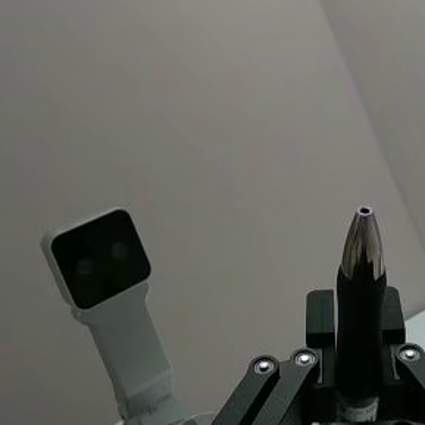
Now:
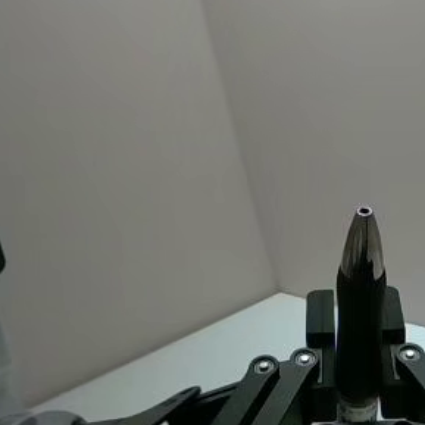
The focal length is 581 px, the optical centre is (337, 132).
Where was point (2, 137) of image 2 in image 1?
[162, 171]
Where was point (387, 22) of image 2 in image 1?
out of view
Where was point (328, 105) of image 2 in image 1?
out of view
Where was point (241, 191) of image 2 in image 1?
[391, 197]
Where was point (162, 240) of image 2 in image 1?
[319, 254]
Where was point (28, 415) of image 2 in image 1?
[189, 418]
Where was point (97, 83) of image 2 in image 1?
[239, 108]
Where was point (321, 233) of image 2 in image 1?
out of view
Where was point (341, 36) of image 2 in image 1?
out of view
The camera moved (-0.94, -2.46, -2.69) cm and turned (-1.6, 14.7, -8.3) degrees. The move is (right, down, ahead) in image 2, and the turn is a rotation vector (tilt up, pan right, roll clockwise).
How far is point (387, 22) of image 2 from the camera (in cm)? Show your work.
In image 1: out of view, so can't triangulate
Depth ≈ 63.0 cm
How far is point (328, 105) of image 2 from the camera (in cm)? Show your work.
In image 1: out of view, so can't triangulate
Depth ≈ 74.6 cm
